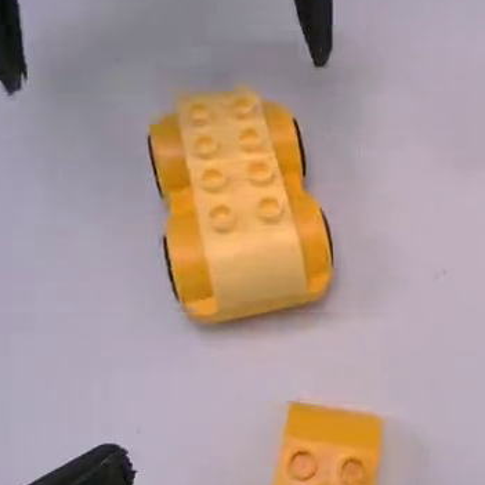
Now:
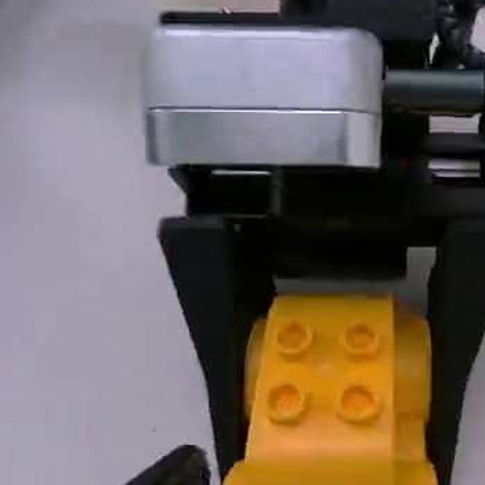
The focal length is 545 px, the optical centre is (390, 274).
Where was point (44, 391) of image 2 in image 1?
out of view
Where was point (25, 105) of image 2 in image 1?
out of view
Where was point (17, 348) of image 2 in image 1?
out of view
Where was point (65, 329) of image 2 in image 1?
out of view
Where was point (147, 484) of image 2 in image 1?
on the gripper
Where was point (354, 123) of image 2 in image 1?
out of view
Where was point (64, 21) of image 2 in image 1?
out of view
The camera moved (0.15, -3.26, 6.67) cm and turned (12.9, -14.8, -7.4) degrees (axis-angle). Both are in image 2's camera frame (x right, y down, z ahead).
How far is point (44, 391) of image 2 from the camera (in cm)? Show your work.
Same point in image 1: out of view, so can't triangulate
Depth ≈ 19.1 cm
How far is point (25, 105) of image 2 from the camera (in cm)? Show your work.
Same point in image 1: out of view, so can't triangulate
Depth ≈ 30.3 cm
